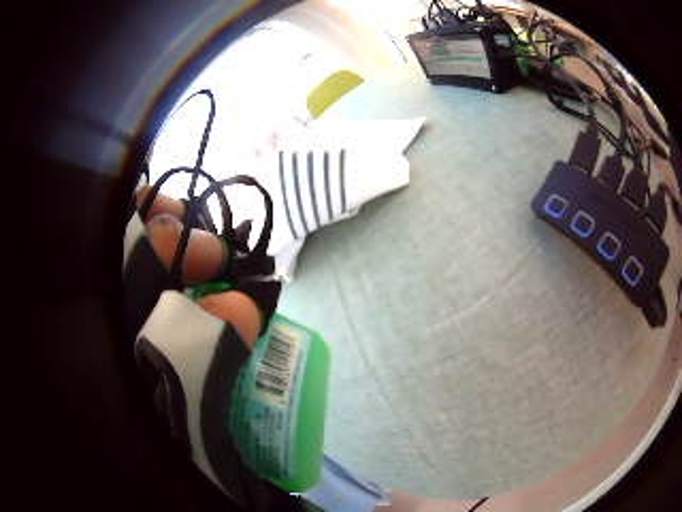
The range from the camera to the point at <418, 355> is 0.11 metres.
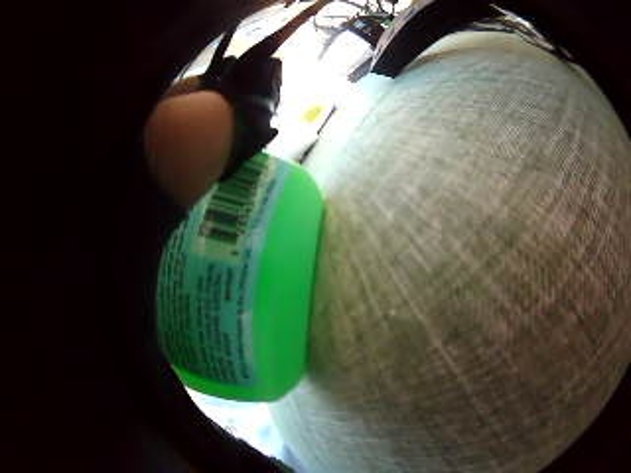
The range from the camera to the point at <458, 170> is 0.04 metres.
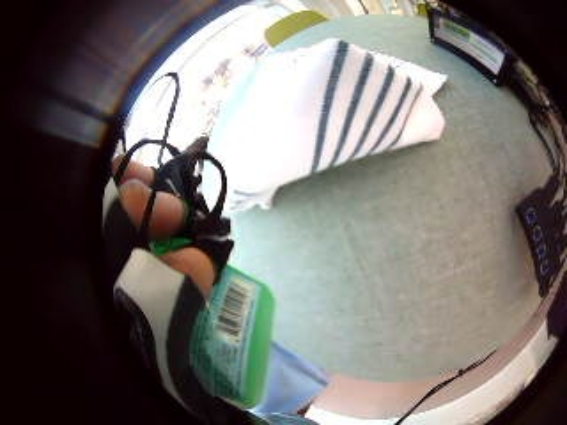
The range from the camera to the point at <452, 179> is 0.09 metres.
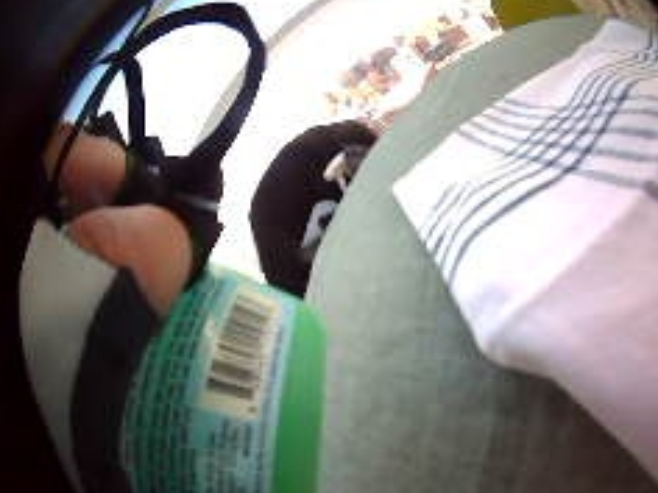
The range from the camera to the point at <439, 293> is 0.09 metres.
